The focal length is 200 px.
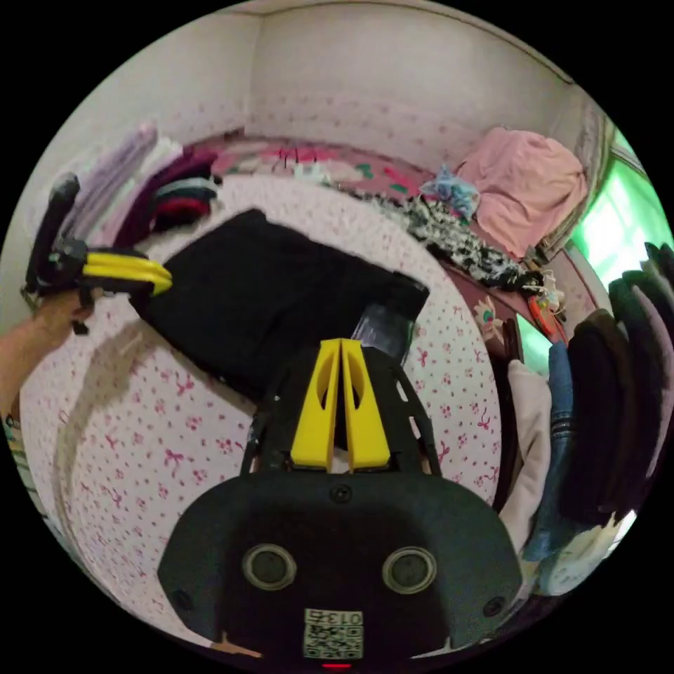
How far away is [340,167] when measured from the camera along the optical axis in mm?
793

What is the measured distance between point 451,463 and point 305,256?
306 millimetres

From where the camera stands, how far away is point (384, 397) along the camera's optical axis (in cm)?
8.0

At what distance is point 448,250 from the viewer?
0.473 meters

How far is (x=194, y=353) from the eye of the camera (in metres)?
0.148

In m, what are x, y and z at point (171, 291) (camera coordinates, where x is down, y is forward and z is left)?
(-0.061, 0.177, 0.197)

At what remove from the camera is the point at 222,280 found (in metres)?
0.196

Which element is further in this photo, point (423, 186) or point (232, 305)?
point (423, 186)

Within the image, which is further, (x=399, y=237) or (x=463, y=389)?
(x=399, y=237)

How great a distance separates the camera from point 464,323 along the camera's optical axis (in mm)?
285

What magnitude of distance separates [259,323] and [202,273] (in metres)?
0.117

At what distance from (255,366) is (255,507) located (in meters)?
0.126

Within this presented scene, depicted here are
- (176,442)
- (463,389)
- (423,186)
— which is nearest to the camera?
(176,442)

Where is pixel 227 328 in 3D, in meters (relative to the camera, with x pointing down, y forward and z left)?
(-0.014, 0.165, 0.103)

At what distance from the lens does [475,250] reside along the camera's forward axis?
0.523 meters

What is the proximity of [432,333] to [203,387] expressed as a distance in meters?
0.297

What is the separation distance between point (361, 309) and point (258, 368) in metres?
0.115

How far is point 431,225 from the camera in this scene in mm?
544

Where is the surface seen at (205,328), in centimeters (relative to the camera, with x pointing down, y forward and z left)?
(-1.5, 16.0, 12.6)

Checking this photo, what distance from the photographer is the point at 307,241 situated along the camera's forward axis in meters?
0.244

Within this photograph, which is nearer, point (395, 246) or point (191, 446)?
point (191, 446)

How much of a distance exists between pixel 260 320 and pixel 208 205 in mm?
359

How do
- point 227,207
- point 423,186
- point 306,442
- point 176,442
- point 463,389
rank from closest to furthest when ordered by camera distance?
1. point 306,442
2. point 176,442
3. point 463,389
4. point 227,207
5. point 423,186
